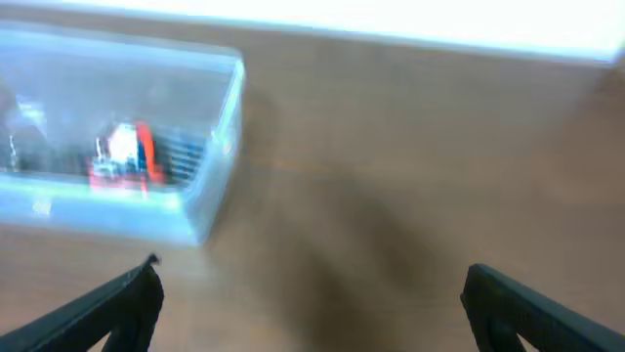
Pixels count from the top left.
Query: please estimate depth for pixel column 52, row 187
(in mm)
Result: 226 mm
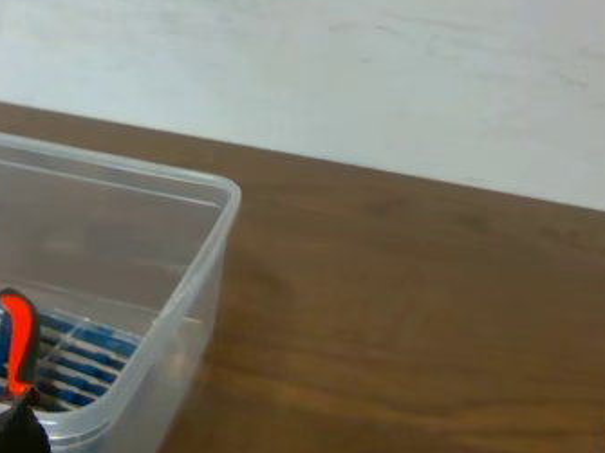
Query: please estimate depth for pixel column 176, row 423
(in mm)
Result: 303 mm
